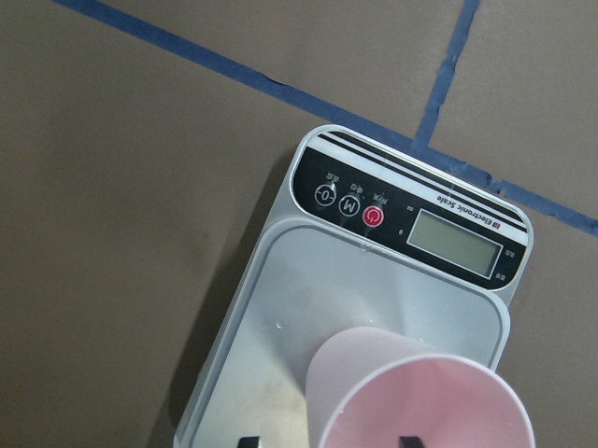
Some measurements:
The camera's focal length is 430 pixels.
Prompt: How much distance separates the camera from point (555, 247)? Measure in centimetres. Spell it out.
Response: Twenty-seven centimetres.

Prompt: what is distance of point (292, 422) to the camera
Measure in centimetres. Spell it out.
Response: Twenty-three centimetres.

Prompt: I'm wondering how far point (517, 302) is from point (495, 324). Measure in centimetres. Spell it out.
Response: Five centimetres.

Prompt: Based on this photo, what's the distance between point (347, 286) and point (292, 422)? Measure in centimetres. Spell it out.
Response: Eight centimetres.

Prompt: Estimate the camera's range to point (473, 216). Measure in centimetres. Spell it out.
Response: Twenty-five centimetres.

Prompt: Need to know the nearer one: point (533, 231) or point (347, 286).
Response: Point (347, 286).

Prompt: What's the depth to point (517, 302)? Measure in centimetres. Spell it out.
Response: Twenty-seven centimetres.

